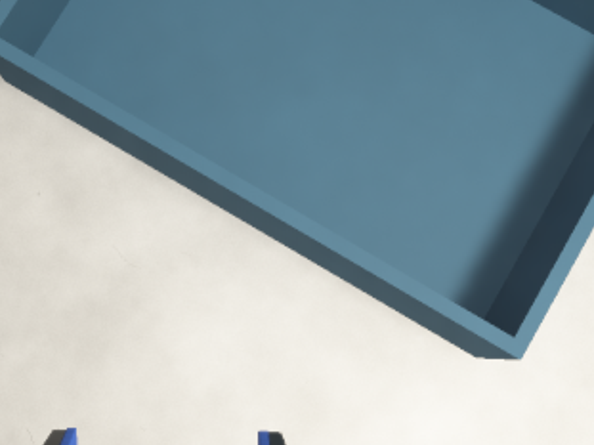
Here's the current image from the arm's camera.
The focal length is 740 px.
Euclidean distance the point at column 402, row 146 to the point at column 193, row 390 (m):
0.155
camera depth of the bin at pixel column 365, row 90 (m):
0.374
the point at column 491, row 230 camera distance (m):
0.370
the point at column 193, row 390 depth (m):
0.343
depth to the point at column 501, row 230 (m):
0.370
